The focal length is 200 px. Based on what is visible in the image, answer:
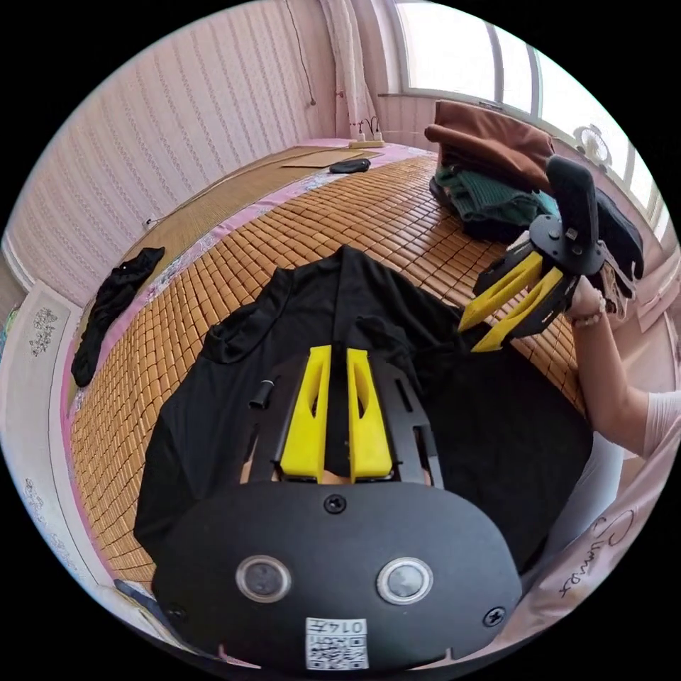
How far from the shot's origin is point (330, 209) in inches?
18.59

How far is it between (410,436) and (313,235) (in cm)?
46.7

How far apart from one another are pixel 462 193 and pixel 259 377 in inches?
22.30

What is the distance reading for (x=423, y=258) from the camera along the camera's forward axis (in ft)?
1.15

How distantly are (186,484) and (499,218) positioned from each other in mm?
763

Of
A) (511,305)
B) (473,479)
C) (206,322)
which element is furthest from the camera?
(206,322)

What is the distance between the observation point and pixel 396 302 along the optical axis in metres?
0.29

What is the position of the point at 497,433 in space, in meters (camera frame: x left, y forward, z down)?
(-0.203, 0.201, 0.112)

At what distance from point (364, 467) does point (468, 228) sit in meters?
0.52

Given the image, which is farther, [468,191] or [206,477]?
[468,191]

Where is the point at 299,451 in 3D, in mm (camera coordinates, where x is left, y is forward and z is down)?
(15, 65, 37)

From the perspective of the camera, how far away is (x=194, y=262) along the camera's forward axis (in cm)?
47.7

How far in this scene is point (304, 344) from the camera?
299 mm

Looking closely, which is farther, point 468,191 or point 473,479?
point 468,191

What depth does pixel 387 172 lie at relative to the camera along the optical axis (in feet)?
1.90

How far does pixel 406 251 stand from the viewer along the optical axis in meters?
0.36

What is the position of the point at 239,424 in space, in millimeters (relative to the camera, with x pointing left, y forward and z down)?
(146, 249, 108)

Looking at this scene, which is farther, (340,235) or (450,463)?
(340,235)

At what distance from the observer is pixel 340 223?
433 millimetres

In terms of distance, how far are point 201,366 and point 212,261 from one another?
1.118ft

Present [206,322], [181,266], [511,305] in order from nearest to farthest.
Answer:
[511,305] → [206,322] → [181,266]

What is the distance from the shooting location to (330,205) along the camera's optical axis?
48.6cm

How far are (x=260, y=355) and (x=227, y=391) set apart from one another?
7.9 centimetres
